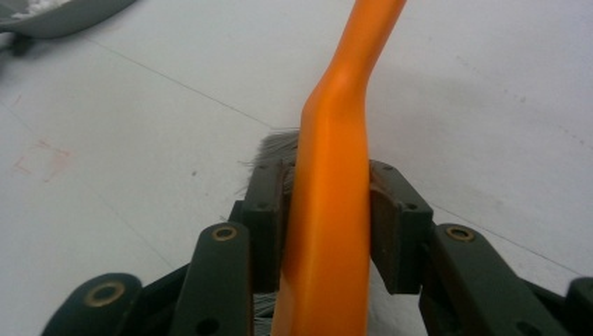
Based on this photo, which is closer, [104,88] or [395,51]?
[395,51]

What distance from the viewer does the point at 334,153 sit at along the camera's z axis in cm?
9.4

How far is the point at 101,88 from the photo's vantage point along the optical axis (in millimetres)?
243

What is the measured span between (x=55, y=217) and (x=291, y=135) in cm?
15.7

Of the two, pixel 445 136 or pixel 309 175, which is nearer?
pixel 309 175

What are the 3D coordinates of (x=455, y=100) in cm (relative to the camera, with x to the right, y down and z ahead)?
(8.5, -3.6, 16.1)

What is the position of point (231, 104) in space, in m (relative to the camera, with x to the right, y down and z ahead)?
(-0.042, -0.041, 0.199)

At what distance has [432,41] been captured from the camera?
0.603 ft

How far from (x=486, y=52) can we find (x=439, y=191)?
3.59 inches

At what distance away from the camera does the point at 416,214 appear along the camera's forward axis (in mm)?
72

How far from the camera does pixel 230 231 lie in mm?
71

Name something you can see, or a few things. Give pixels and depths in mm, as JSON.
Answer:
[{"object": "dustpan", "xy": [62, 18], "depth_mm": 289}]

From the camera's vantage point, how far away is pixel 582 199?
0.125 metres

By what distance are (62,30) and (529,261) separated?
405 millimetres

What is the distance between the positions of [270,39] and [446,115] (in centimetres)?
13.3

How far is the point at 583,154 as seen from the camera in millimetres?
133

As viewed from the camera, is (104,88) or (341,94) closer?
(341,94)

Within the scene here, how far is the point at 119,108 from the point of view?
0.738 ft
